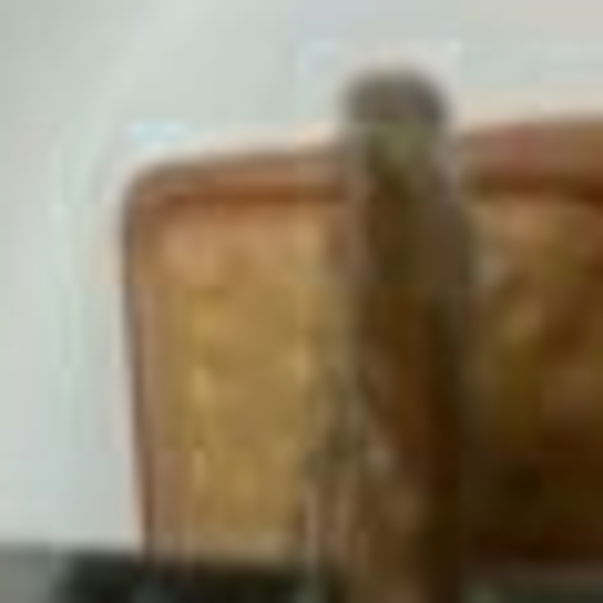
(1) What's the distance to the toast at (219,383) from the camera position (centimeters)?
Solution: ~12 cm
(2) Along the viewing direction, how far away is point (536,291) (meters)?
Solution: ~0.10 m
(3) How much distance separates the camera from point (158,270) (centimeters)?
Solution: ~12 cm
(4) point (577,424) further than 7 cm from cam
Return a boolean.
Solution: True
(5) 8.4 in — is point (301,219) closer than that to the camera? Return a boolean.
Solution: True
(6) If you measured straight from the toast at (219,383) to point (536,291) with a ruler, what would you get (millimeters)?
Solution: ~30 mm
